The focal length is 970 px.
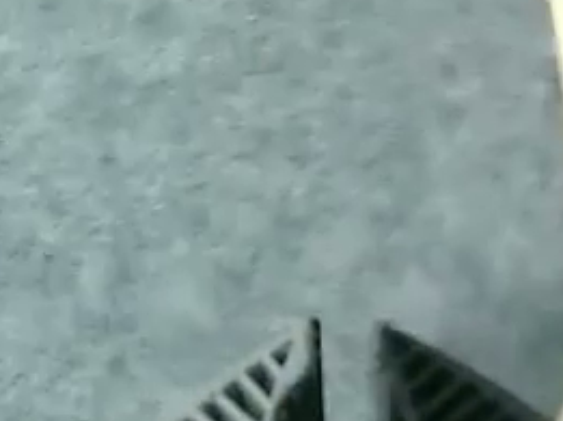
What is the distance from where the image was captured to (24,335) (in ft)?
0.705

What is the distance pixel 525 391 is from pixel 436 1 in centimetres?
9.1

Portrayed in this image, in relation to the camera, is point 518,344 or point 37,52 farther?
point 37,52

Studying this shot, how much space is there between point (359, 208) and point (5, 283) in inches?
3.02

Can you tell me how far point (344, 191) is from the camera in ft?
0.696

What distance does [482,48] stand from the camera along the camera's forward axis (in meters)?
0.217

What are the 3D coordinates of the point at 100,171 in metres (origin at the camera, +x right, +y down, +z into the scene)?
(-0.039, -0.009, 0.223)

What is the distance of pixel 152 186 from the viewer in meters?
0.220

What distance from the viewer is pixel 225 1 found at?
231 millimetres

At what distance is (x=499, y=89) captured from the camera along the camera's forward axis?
0.699 ft

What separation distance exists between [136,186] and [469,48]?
0.080 metres

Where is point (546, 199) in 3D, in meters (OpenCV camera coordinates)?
(0.057, -0.002, 0.204)

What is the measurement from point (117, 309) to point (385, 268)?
57 mm

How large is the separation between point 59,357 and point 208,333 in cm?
3.1

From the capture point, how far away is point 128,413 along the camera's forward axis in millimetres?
206

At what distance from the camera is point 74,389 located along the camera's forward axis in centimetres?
21.0

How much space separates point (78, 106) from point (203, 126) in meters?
0.029

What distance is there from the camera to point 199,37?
0.229 meters

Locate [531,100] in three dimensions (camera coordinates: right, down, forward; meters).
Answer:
(0.055, -0.024, 0.211)
